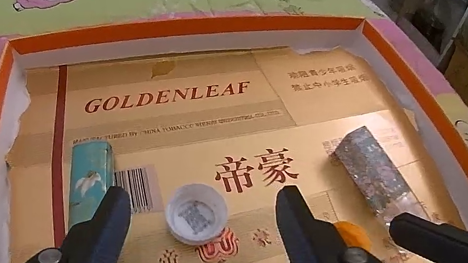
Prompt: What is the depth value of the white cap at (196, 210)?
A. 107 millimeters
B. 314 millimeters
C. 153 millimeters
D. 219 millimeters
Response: C

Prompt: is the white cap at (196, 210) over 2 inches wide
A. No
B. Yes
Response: A

